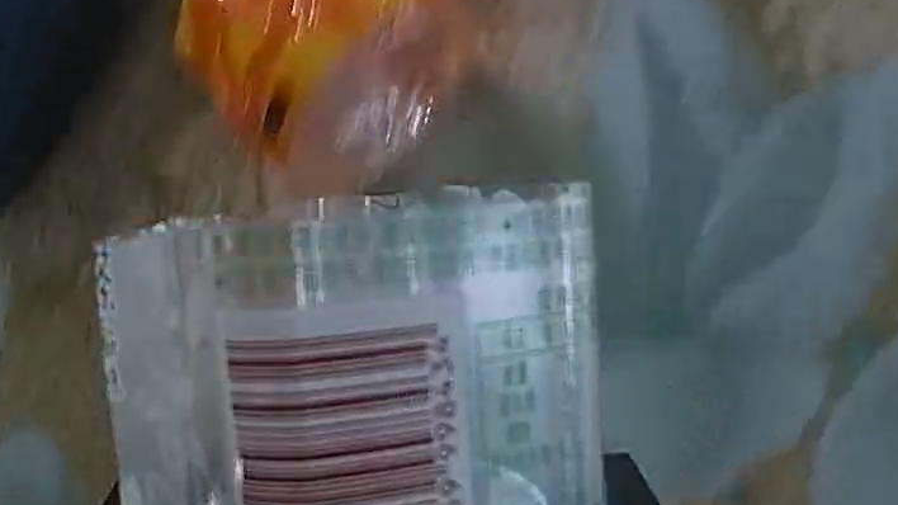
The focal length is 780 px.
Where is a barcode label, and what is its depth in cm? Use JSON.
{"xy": [344, 402], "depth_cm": 6.3}
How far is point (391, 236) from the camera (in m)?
0.06
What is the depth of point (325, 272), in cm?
6.3
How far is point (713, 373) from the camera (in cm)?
19.7
